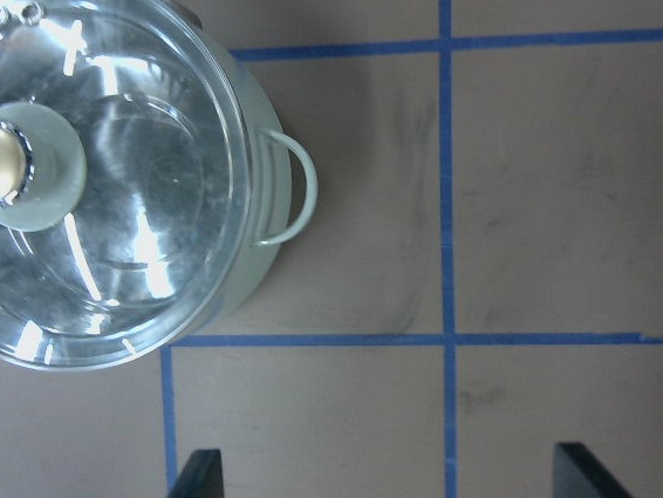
How far back from the lens is the surface at (209,316) in mm? A rough figure will do. Say it as you would aloud.
Three hundred fifty-six millimetres.
If I'm looking through this camera, how far away is the surface at (336,226) in mm? A rough figure will do. Say it as you would aloud.
Four hundred fifty-one millimetres.
Is the surface at (359,189) at less than 240 millimetres from the camera? Answer yes or no.
No.
Distance from the surface at (359,189) to the surface at (239,434) in mm? A rough figure will do. Say it as you would aloud.
Two hundred thirty-six millimetres.
what depth is the surface at (489,8) at
In mm, please. A rough figure will do. Say it as you would aloud.
Four hundred twenty-five millimetres.
